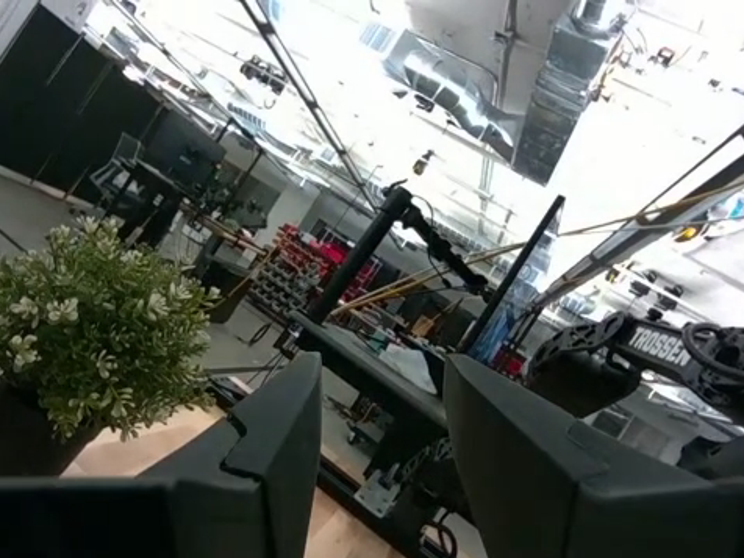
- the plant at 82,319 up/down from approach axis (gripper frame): down by 3 inches
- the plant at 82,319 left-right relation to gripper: left
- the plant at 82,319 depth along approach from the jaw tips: 9 inches
